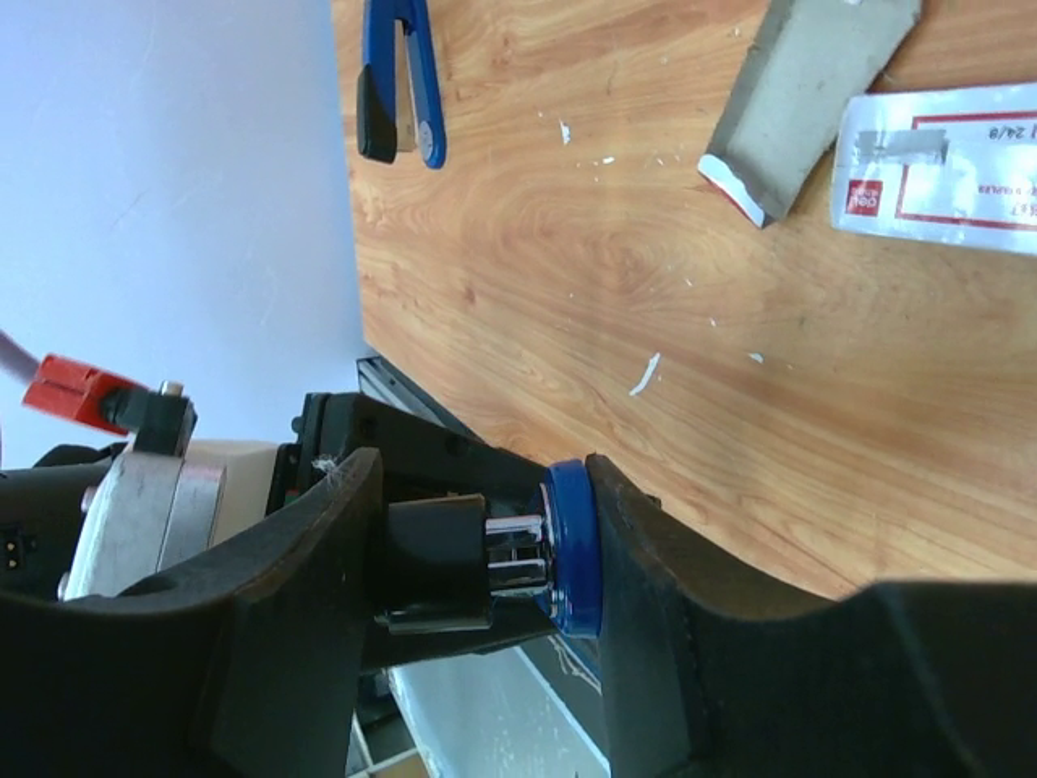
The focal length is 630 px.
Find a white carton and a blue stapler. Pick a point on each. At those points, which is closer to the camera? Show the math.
White carton: pixel (934, 166), depth ≈ 16.5 cm
Blue stapler: pixel (376, 89), depth ≈ 45.3 cm
Compare the depths: 16.5 < 45.3
Closer to the camera: white carton
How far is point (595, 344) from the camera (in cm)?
34.5
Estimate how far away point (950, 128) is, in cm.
16.0
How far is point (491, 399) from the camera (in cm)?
48.2
